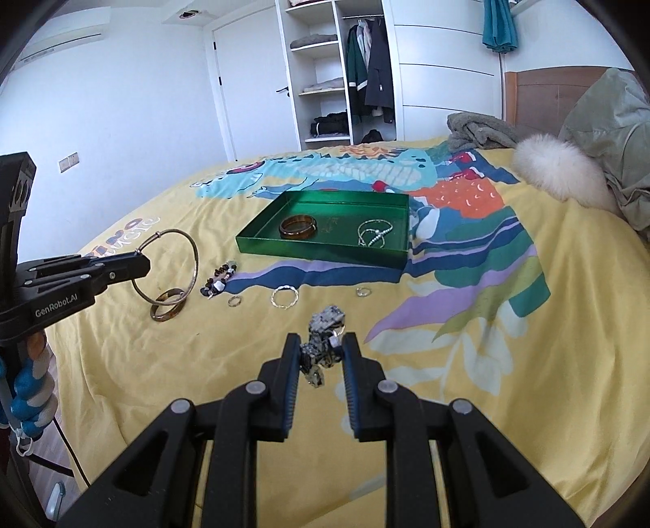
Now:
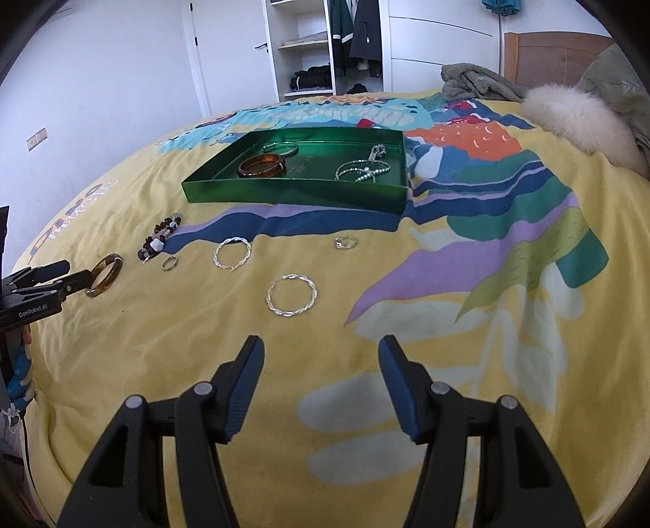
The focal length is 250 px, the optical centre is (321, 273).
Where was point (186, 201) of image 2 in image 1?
[238, 251]
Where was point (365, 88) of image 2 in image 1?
[379, 134]
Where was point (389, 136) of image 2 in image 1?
[398, 200]
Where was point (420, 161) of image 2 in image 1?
[421, 222]
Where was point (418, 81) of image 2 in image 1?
[428, 127]
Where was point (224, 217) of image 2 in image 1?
[274, 269]
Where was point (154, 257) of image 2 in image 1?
[218, 295]
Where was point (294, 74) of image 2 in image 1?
[314, 120]
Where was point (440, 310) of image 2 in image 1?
[423, 335]
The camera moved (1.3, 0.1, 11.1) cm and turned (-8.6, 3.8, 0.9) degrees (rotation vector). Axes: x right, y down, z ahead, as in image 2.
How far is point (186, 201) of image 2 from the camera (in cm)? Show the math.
Match in image 1: (238, 251)
Lens distortion: too large to triangulate
Depth: about 33.0 cm
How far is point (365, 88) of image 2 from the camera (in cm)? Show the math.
Match in image 1: (379, 134)
Lens distortion: too large to triangulate
Depth: about 138.3 cm
